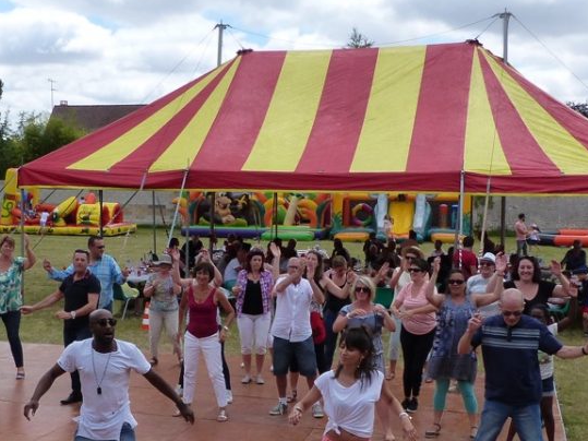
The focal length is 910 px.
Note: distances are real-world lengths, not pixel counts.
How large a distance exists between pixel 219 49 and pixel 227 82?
4.88 metres

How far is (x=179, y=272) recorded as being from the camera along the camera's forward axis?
9707 millimetres

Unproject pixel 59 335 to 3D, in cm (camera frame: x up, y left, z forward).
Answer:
(-170, 346, 1315)

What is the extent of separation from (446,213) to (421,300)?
2492 cm

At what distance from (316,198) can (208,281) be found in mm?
25318

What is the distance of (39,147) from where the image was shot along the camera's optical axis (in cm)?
4600

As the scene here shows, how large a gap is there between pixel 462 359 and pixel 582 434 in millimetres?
1592

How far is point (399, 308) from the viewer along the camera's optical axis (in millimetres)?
8589

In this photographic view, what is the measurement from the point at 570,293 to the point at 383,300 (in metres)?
1.93

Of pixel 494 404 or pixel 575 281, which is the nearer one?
pixel 494 404

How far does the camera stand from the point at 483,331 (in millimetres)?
6434

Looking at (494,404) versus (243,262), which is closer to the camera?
(494,404)

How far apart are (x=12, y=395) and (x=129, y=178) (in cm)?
440

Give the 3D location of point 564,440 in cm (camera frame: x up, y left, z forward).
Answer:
(-194, -236, 819)

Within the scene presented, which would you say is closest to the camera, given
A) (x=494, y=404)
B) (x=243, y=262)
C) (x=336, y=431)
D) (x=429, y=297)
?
(x=336, y=431)

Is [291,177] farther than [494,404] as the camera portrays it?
Yes

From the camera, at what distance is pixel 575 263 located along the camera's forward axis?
16656 mm

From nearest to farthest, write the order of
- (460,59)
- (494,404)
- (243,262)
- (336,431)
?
(336,431) < (494,404) < (243,262) < (460,59)

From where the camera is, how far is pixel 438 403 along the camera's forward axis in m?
8.30

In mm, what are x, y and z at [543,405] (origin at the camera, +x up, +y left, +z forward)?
(-1517, -2028, 7614)

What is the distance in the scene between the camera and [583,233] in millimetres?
33385

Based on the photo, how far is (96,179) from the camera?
12.9 meters

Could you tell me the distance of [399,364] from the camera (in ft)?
36.3
